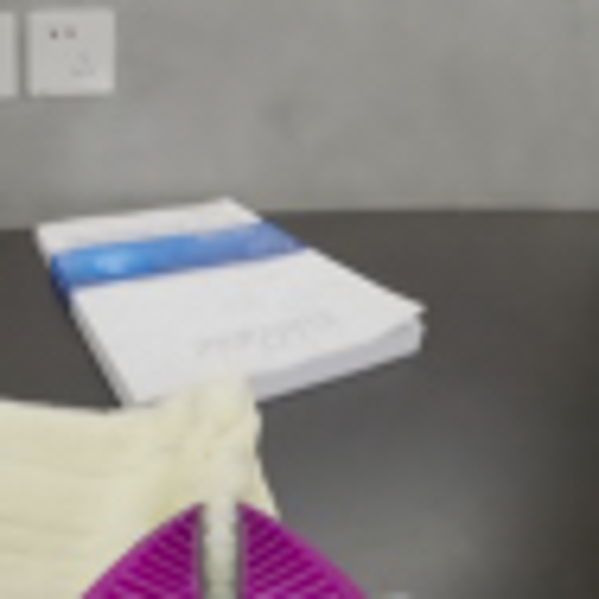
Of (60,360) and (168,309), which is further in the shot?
(168,309)

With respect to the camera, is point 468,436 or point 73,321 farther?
point 73,321

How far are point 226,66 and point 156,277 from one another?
0.27 metres

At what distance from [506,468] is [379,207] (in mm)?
471

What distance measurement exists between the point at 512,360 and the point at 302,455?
19.9 cm

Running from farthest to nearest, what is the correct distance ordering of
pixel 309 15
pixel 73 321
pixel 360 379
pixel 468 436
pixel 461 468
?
1. pixel 309 15
2. pixel 73 321
3. pixel 360 379
4. pixel 468 436
5. pixel 461 468

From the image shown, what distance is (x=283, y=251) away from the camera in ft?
1.59

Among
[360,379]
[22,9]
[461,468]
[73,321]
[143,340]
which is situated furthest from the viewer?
[22,9]

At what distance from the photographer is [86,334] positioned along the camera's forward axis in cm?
36.3

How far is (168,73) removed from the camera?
0.54 metres

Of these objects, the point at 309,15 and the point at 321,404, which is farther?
the point at 309,15

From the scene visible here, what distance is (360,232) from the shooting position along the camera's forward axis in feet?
2.04

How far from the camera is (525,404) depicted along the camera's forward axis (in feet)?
1.15

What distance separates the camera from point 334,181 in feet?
2.20

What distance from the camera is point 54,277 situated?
1.394 ft

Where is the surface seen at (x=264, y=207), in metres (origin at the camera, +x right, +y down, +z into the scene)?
(-0.039, -0.108, 0.647)

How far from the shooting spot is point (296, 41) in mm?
579

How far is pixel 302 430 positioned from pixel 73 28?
1.443 feet

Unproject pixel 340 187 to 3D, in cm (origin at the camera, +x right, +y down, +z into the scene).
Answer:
(5.3, -13.6, 67.8)

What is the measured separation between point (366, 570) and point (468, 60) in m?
0.66

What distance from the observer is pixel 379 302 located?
409 millimetres

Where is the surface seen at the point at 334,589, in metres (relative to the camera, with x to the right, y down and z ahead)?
(0.007, 0.047, 0.082)

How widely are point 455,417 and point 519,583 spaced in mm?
127
